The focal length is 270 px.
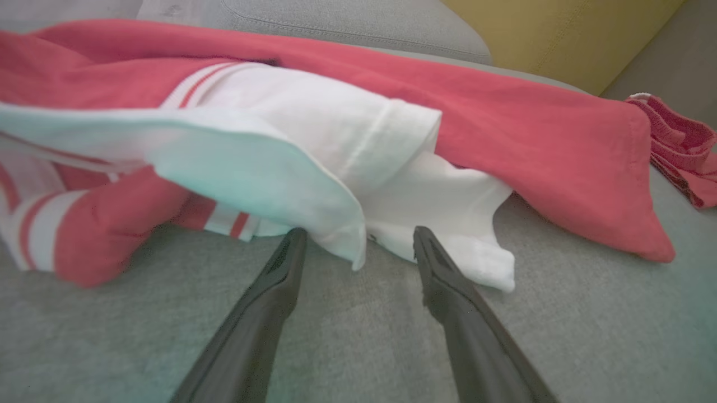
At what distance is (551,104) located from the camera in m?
0.185

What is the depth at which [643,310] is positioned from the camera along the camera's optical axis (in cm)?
16.0

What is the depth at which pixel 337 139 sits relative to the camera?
0.090 m

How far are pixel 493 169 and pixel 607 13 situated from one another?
643 millimetres

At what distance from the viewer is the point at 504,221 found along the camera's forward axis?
159mm

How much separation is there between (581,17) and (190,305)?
0.737 meters

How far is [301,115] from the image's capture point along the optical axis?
0.089 m

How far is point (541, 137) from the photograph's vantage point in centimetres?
17.0

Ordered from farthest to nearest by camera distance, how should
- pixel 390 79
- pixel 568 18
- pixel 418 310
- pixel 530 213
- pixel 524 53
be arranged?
pixel 524 53, pixel 568 18, pixel 530 213, pixel 390 79, pixel 418 310

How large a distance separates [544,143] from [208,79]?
0.607 feet

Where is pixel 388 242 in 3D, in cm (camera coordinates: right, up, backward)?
(1.3, -1.3, -12.0)

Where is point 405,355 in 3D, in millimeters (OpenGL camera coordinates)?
(18, -53, -102)

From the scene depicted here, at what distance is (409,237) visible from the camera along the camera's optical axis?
12.2 centimetres

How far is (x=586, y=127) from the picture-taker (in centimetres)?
18.0

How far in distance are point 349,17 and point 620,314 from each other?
510 millimetres

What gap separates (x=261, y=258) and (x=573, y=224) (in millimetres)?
166

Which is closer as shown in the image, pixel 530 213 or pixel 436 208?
pixel 436 208

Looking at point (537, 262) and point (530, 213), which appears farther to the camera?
point (530, 213)

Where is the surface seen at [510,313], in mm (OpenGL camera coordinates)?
(71, -47, -126)

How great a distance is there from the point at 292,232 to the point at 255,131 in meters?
0.038

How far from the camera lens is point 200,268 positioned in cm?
9.8

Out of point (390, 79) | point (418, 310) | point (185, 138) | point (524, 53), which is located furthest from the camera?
point (524, 53)

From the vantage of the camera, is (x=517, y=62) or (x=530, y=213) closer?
(x=530, y=213)
